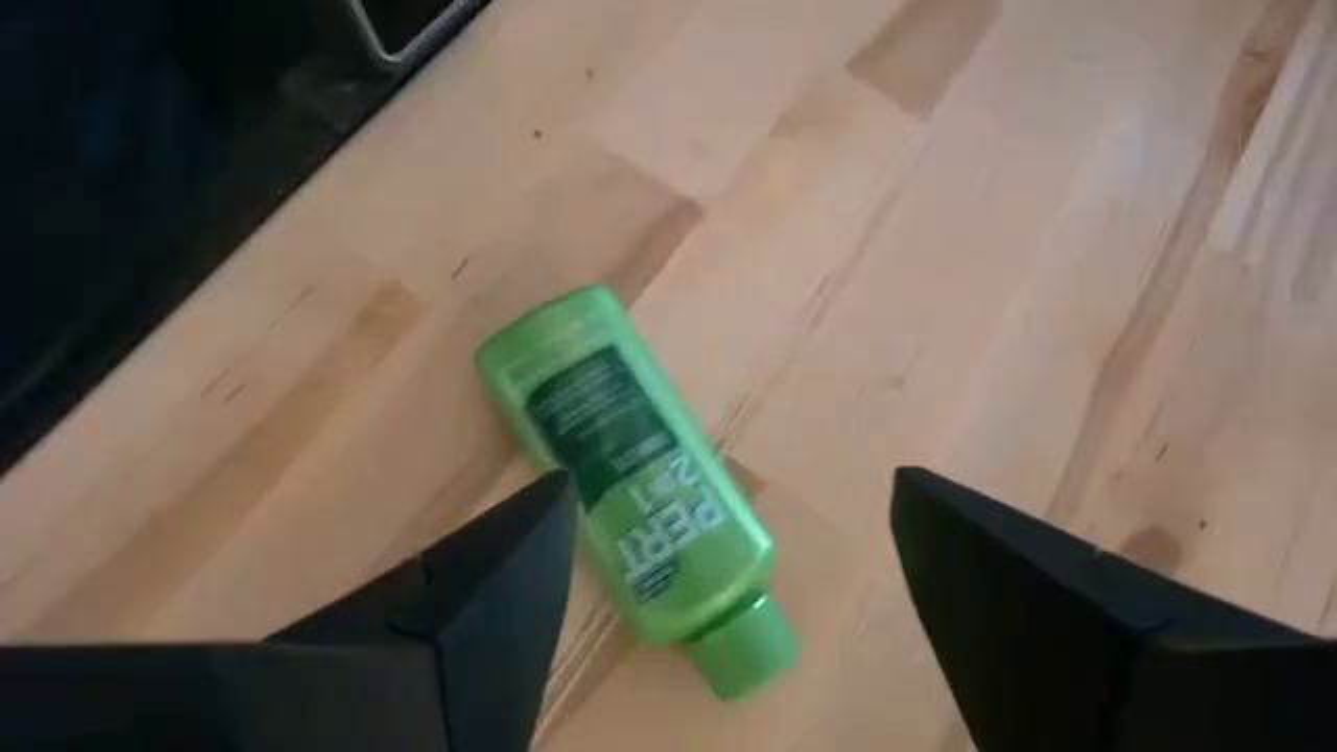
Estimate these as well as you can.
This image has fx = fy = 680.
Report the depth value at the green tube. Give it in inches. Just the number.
6.0
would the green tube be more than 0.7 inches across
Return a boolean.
True
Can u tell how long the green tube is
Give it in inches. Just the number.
3.9
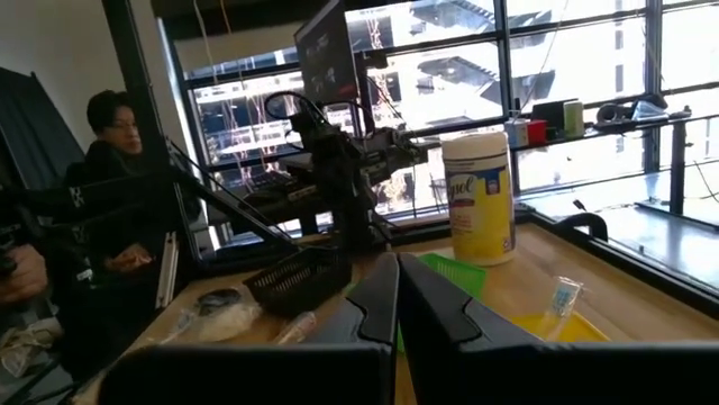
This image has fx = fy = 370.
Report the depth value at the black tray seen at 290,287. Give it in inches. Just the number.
23.1
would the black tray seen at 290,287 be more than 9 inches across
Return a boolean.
False
